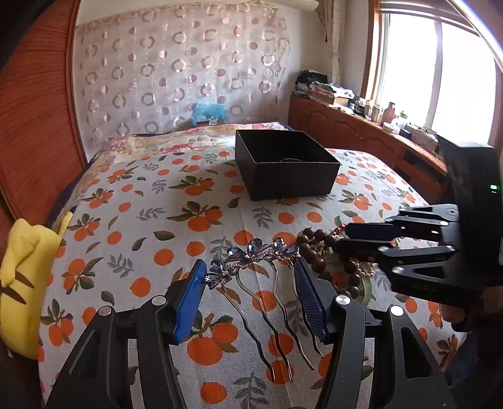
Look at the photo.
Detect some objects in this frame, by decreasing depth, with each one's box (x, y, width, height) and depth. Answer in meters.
1. blue plastic bag: [191, 103, 36, 23]; 1.794 m
2. brown wooden cabinet: [288, 96, 161, 107]; 1.559 m
3. pink bottle: [380, 102, 16, 23]; 1.143 m
4. black open box: [235, 130, 105, 70]; 0.221 m
5. brown bead bracelet: [296, 224, 77, 75]; 0.197 m

